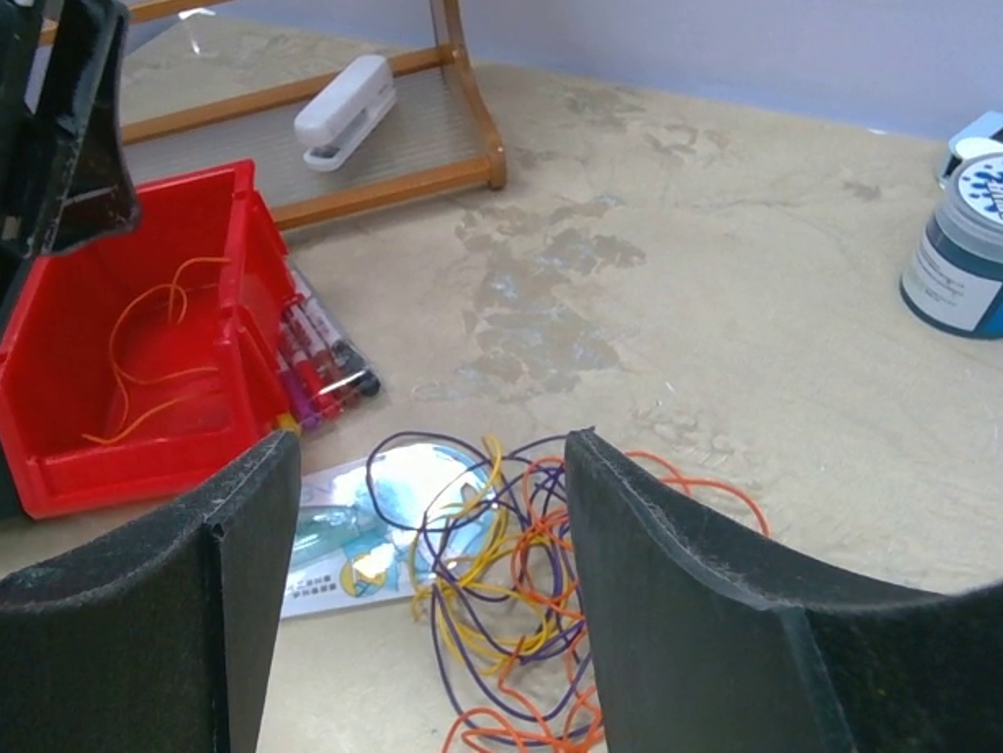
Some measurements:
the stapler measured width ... 44 millimetres.
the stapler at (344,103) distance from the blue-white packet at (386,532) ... 312 millimetres.
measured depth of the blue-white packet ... 345 millimetres.
